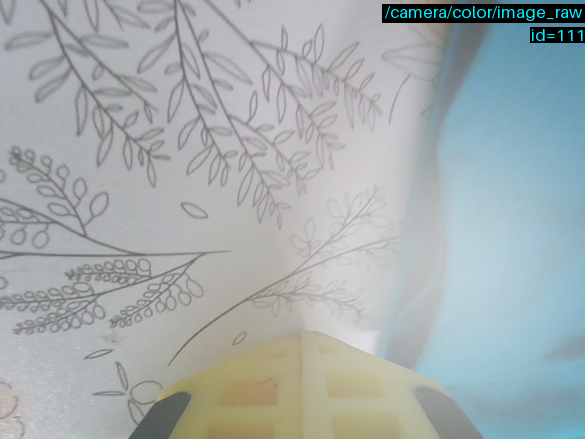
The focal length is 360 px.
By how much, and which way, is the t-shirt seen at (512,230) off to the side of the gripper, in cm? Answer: right by 5.9cm
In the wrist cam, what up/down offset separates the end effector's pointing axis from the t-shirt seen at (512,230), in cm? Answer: up by 2.6cm
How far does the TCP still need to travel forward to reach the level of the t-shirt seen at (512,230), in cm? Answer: 1.9cm
